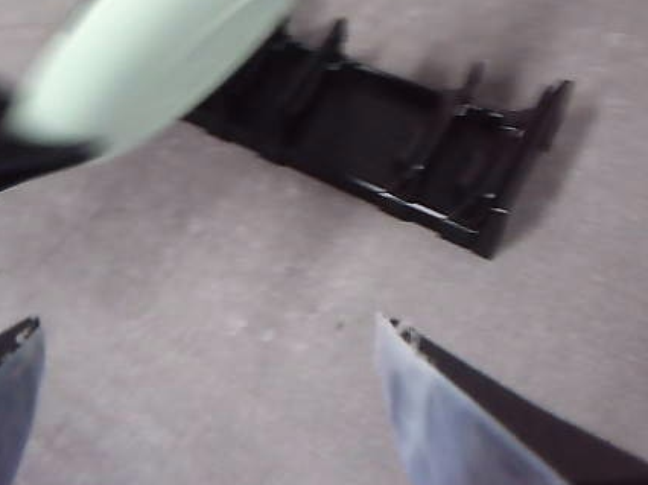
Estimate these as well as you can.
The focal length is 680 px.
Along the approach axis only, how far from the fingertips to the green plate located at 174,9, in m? 0.238
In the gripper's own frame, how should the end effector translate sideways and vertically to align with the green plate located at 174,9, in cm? 2.4 left / 3.9 up
